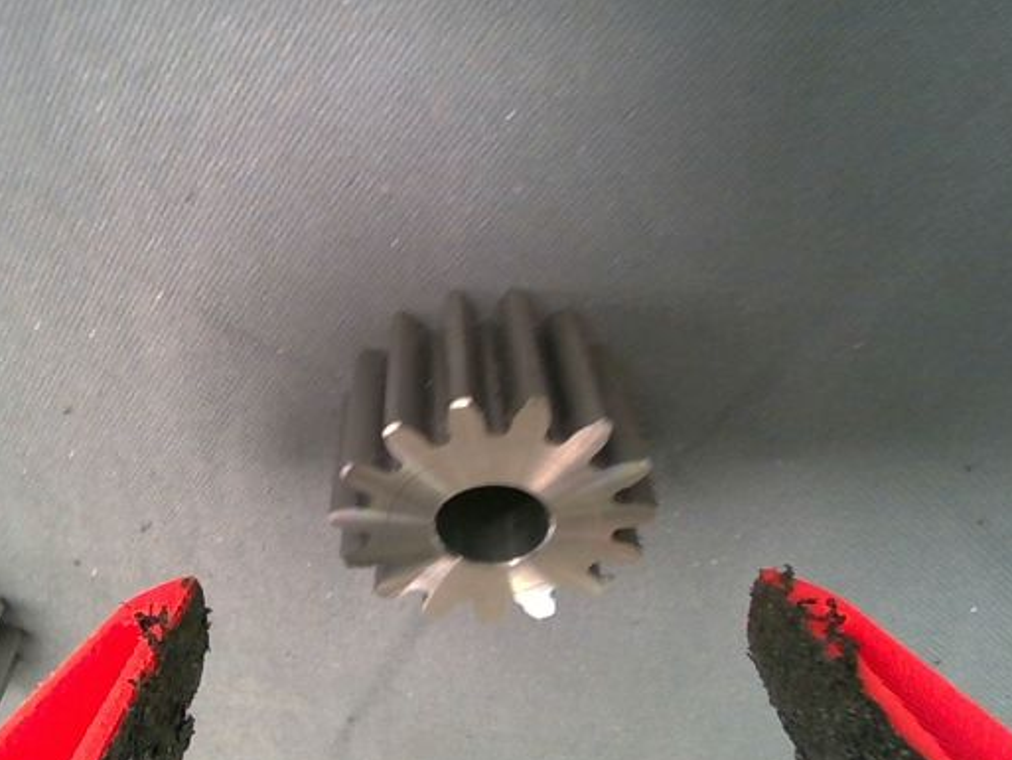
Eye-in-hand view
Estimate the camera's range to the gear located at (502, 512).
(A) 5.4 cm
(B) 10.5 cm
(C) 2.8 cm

B

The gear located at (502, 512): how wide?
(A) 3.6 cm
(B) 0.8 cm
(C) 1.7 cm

A

